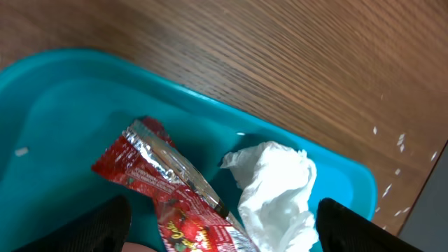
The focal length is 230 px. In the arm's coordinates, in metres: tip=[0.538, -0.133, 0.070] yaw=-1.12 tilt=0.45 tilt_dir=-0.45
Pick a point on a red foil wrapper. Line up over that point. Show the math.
Red foil wrapper: at (164, 178)
Spot straight below the gripper: (200, 176)
Error right in the image ≈ -0.020 m
Error up in the image ≈ 0.003 m
Image right, in the arm's axes = (cos(yaw), sin(yaw)) = (cos(-1.12), sin(-1.12)) = (0.436, -0.900)
Image up, in the arm's axes = (-sin(yaw), cos(yaw)) = (0.900, 0.436)
Move = error right * image right + error up * image up = -0.020 * (0.436, -0.900) + 0.003 * (0.900, 0.436) = (-0.006, 0.019) m
Target = tip + move = (0.538, -0.133) + (-0.006, 0.019) = (0.532, -0.114) m
Length of the move = sqrt((-0.006)^2 + 0.019^2) = 0.01992 m
Lined up before the move (within 0.02 m)? 0.01992 < 0.02, so yes
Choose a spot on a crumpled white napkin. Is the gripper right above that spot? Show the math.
Crumpled white napkin: at (276, 185)
Spot straight below the gripper: (200, 176)
Error right in the image ≈ 0.055 m
Error up in the image ≈ -0.018 m
Image right, in the arm's axes = (cos(yaw), sin(yaw)) = (cos(-1.12), sin(-1.12)) = (0.436, -0.900)
Image up, in the arm's axes = (-sin(yaw), cos(yaw)) = (0.900, 0.436)
Move = error right * image right + error up * image up = 0.055 * (0.436, -0.900) + (-0.018) * (0.900, 0.436) = (0.008, -0.057) m
Target = tip + move = (0.538, -0.133) + (0.008, -0.057) = (0.546, -0.190) m
Length of the move = sqrt(0.008^2 + (-0.057)^2) = 0.058 m
Lined up (within 0.02 m)? 0.058 >= 0.02, so no
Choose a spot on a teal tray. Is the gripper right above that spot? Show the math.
Teal tray: at (63, 105)
Spot straight below the gripper: (200, 176)
Error right in the image ≈ -0.072 m
Error up in the image ≈ 0.038 m
Image right, in the arm's axes = (cos(yaw), sin(yaw)) = (cos(-1.12), sin(-1.12)) = (0.436, -0.900)
Image up, in the arm's axes = (-sin(yaw), cos(yaw)) = (0.900, 0.436)
Move = error right * image right + error up * image up = -0.072 * (0.436, -0.900) + 0.038 * (0.900, 0.436) = (0.003, 0.081) m
Target = tip + move = (0.538, -0.133) + (0.003, 0.081) = (0.541, -0.052) m
Length of the move = sqrt(0.003^2 + 0.081^2) = 0.081 m
Lined up (within 0.02 m)? 0.081 >= 0.02, so no
